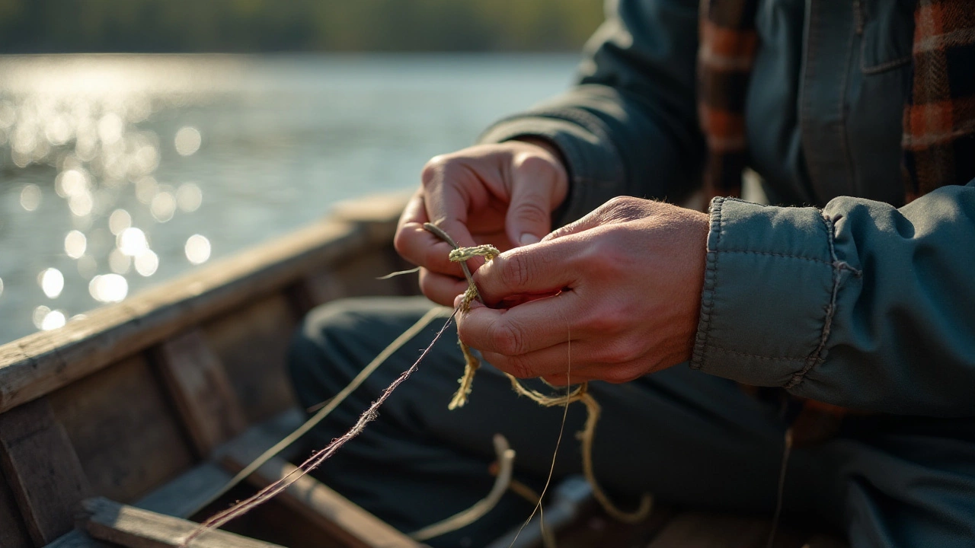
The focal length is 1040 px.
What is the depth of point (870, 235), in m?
0.552
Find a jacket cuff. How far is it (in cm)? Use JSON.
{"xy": [766, 294], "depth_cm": 54.2}
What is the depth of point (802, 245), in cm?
54.6
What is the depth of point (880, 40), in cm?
65.0
